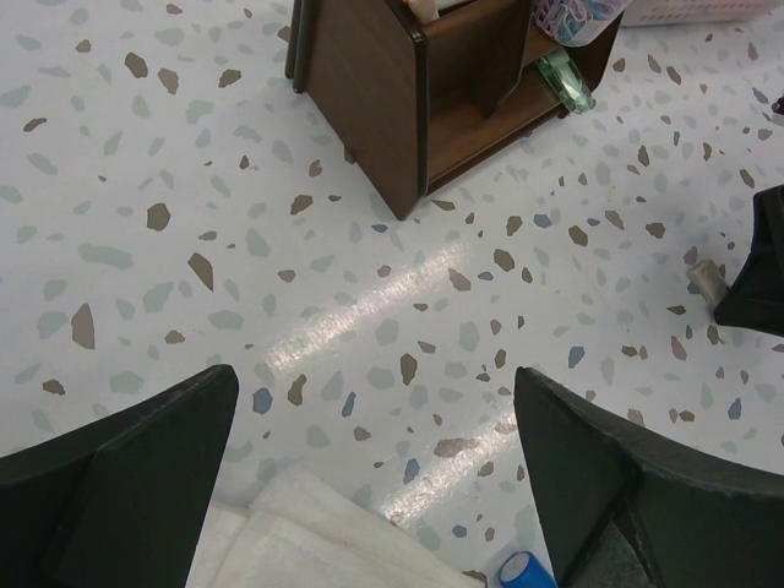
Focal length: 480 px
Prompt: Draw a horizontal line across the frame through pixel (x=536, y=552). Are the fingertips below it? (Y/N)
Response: N

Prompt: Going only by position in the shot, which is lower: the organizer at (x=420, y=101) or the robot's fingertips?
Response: the robot's fingertips

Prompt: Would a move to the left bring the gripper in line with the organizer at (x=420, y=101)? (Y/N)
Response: N

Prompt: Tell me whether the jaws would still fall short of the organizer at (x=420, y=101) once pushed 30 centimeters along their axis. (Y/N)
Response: N

